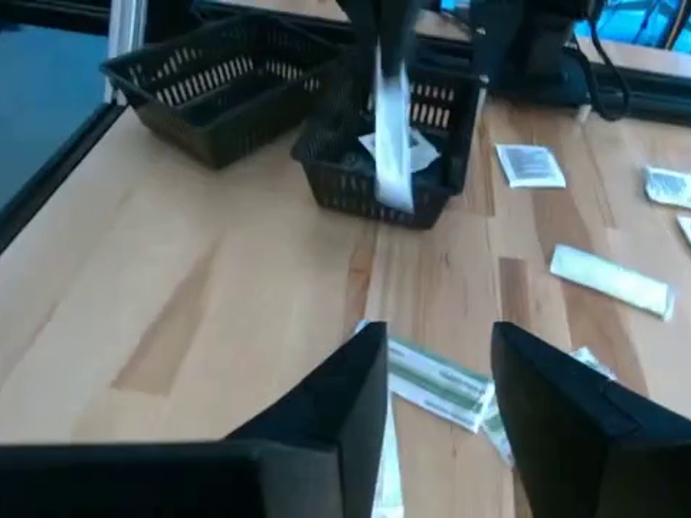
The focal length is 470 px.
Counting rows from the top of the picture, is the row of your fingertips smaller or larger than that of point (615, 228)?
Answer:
Larger
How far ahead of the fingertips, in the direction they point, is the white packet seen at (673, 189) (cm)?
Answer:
31.3 centimetres
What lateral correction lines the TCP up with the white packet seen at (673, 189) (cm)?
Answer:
22.9 centimetres to the right
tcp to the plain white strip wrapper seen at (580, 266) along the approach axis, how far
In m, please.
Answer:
0.219 metres
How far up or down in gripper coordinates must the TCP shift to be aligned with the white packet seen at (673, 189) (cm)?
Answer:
3.1 centimetres down
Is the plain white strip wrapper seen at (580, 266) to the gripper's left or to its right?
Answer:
Right
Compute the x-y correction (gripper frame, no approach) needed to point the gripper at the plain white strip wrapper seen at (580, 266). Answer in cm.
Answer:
11.8 centimetres to the right and 6.9 centimetres down
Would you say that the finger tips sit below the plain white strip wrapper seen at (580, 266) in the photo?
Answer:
Yes
